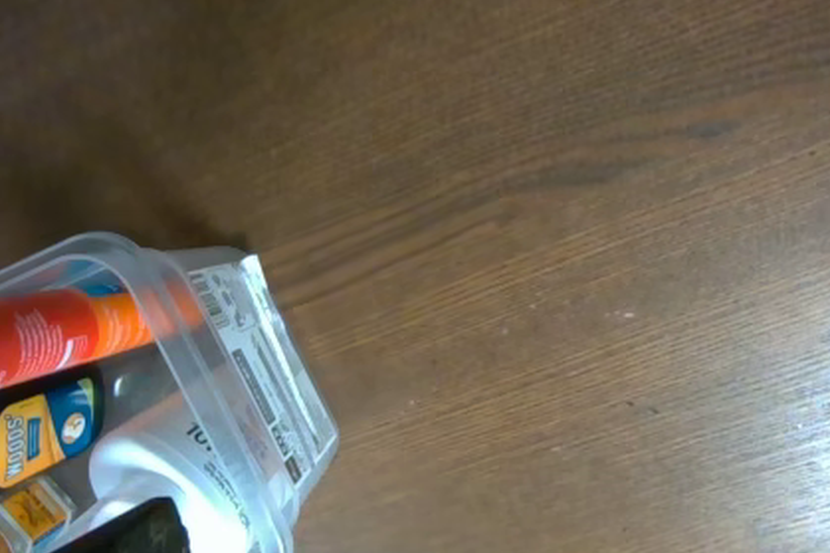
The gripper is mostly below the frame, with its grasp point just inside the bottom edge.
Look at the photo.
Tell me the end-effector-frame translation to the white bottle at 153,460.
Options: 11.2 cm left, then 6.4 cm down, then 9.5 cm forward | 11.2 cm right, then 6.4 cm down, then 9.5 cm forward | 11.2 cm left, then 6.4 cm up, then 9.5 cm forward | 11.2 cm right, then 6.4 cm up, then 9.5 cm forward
11.2 cm left, then 6.4 cm down, then 9.5 cm forward

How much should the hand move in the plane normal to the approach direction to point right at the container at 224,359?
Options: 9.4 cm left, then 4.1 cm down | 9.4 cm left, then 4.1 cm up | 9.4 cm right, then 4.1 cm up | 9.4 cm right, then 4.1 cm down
9.4 cm left, then 4.1 cm down

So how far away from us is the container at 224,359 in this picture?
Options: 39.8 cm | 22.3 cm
22.3 cm

